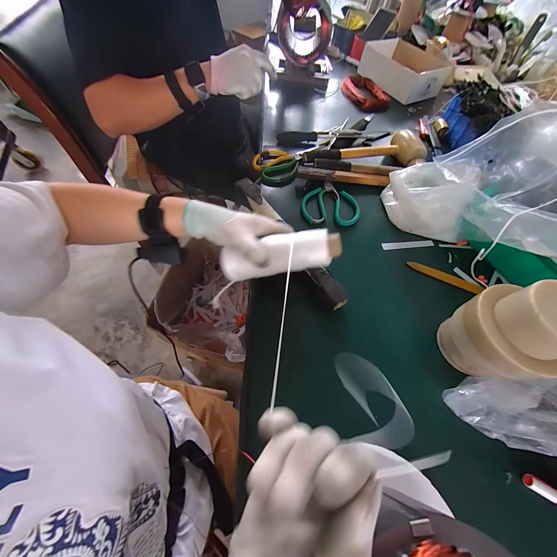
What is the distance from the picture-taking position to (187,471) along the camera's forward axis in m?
0.35

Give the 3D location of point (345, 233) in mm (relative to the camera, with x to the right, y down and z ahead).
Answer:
(133, -90, 470)

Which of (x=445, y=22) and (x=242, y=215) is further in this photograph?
(x=445, y=22)

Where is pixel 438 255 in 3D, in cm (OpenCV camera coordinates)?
(31.4, -4.5, 46.4)

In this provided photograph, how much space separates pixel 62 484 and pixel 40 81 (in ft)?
3.17

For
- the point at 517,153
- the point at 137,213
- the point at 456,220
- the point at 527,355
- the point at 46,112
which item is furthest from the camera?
the point at 46,112

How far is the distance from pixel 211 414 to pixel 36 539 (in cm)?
31.9

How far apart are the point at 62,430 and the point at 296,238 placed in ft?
0.96

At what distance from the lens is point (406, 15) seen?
1.00 metres

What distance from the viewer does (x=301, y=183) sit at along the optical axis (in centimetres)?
53.3

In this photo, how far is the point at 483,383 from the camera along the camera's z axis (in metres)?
0.30

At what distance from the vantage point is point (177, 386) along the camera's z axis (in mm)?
484

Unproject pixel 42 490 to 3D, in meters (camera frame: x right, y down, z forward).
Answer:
(-0.156, 0.140, 0.156)

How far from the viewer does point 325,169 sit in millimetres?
528

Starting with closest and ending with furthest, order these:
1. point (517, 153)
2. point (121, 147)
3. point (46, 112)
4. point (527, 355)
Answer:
point (527, 355)
point (517, 153)
point (46, 112)
point (121, 147)

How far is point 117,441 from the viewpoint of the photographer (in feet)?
0.68

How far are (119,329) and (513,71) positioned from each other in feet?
5.69

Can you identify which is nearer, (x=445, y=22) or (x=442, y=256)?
(x=442, y=256)

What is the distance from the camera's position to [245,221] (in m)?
0.34

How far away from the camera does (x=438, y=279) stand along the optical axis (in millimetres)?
438

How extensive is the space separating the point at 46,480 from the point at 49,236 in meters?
0.24

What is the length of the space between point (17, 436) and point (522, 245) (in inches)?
23.84

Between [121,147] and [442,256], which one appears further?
[121,147]
